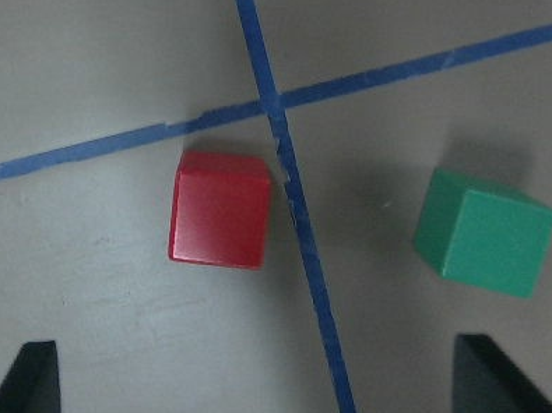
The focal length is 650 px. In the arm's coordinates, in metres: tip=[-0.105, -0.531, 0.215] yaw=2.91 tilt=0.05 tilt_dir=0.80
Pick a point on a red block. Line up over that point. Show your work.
Red block: pixel (222, 190)
Where the gripper would land: (233, 188)
Offset right in the picture ≈ -0.005 m
Offset up in the picture ≈ -0.001 m
Picture right, in the arm's axes = (cos(yaw), sin(yaw)) = (cos(2.91), sin(2.91)) = (-0.973, 0.230)
Picture up, in the arm's axes = (-sin(yaw), cos(yaw)) = (-0.230, -0.973)
Move = offset right × picture right + offset up × picture up = -0.005 × (-0.973, 0.230) + (-0.001) × (-0.230, -0.973) = (0.005, 0.000) m
Target = tip + move = (-0.105, -0.531) + (0.005, 0.000) = (-0.100, -0.531) m
Distance to move = √(0.005² + 0.000²) = 0.005 m
Lined up before moving (within 0.02 m)? 0.005 < 0.02, so yes
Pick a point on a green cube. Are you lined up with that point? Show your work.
Green cube: pixel (484, 235)
Where the gripper would land: (233, 188)
Offset right in the picture ≈ 0.129 m
Offset up in the picture ≈ -0.027 m
Picture right, in the arm's axes = (cos(yaw), sin(yaw)) = (cos(2.91), sin(2.91)) = (-0.973, 0.230)
Picture up, in the arm's axes = (-sin(yaw), cos(yaw)) = (-0.230, -0.973)
Move = offset right × picture right + offset up × picture up = 0.129 × (-0.973, 0.230) + (-0.027) × (-0.230, -0.973) = (-0.119, 0.056) m
Target = tip + move = (-0.105, -0.531) + (-0.119, 0.056) = (-0.224, -0.475) m
Distance to move = √((-0.119)² + 0.056²) = 0.132 m
Lined up (within 0.02 m)? 0.132 ≥ 0.02, so no
